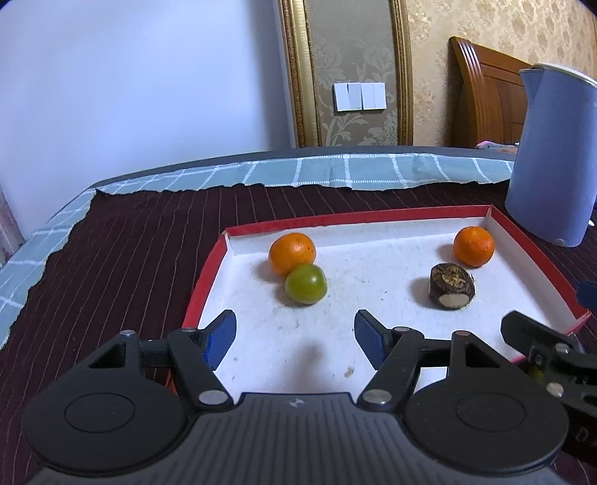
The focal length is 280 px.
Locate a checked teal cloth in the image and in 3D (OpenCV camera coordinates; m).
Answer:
(335,170), at (0.072, -0.138, 0.484)

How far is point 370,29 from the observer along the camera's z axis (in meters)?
0.643

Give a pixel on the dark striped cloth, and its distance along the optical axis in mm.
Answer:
(130, 243), 355 mm

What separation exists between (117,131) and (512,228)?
1.055 metres

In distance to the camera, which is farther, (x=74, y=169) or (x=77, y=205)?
(x=74, y=169)

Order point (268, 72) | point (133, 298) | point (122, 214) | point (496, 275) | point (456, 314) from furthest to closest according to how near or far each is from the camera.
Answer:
point (268, 72)
point (122, 214)
point (133, 298)
point (496, 275)
point (456, 314)

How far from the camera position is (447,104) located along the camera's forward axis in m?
0.862

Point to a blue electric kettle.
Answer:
(552, 157)

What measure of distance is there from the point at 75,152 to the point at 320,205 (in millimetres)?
952

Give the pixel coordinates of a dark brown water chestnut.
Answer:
(452,286)

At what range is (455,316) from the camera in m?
0.198

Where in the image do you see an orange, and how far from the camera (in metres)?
[292, 254], 0.237 metres

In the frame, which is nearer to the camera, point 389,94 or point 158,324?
point 158,324

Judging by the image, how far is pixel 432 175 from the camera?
0.440 metres

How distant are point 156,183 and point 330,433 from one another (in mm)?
626

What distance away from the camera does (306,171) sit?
0.490 m

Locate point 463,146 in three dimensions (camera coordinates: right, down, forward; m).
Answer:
(0.648, -0.393, 0.886)

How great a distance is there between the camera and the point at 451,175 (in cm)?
43.6

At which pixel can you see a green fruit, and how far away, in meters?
[306, 284], 0.218 meters

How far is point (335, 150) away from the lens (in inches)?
22.20

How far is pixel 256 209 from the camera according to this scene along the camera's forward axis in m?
0.382

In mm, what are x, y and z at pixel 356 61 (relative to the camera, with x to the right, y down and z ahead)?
(185, -566, 699)

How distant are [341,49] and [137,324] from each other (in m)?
0.847
